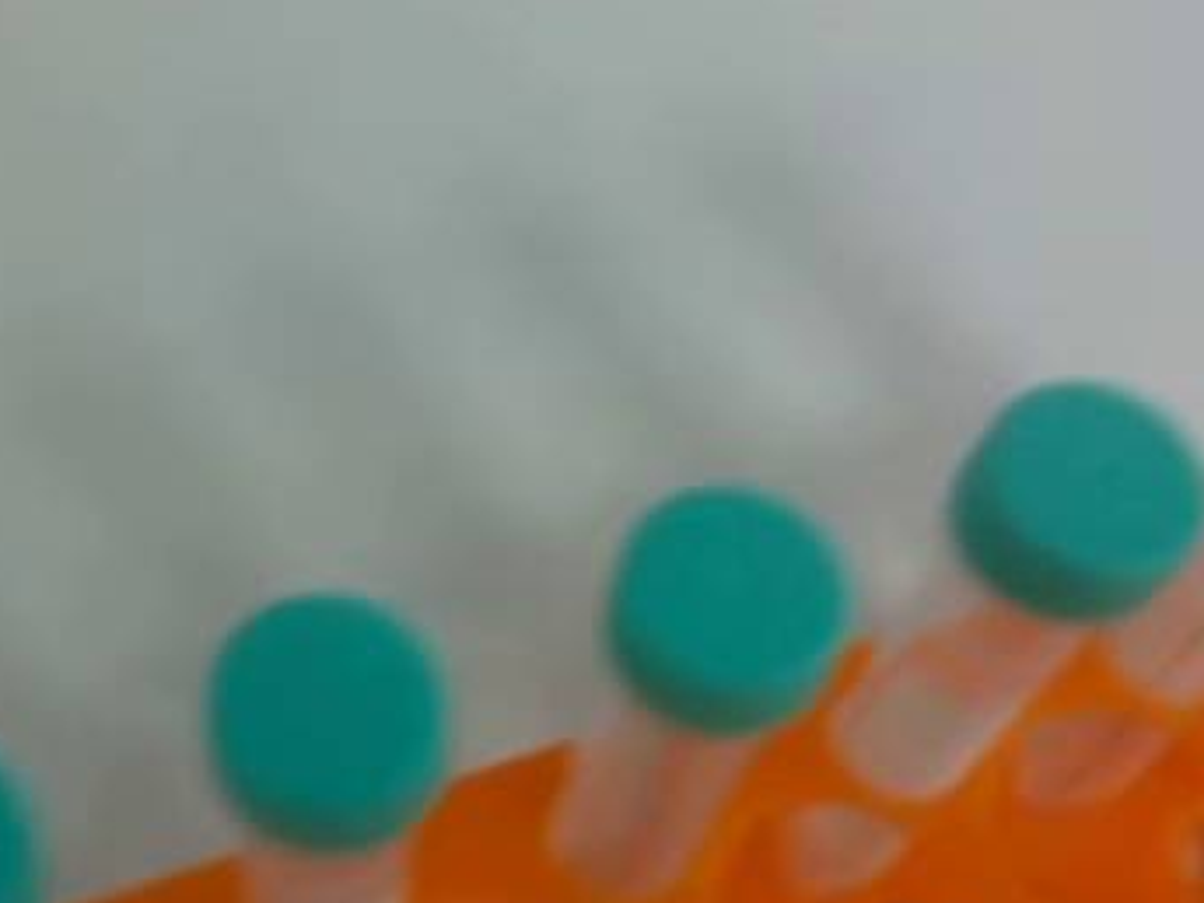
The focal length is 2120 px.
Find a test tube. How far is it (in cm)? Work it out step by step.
Pixel: (323, 733)
Edges: (232, 801), (428, 801)
Apparent size = 428 - 232 = 196 px
Real size ≈ 1.6 cm
Depth = focal length · real size / apparent size = 2120 · 1.6 / 196 = 17.3 cm
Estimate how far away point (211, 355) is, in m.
0.337
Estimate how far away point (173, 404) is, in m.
0.332
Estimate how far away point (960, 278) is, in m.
0.355
